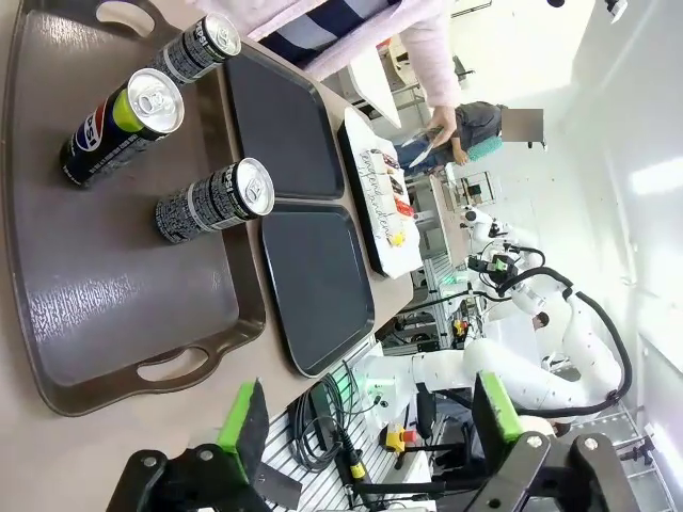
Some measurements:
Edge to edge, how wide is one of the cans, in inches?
1.9
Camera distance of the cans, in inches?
12.3
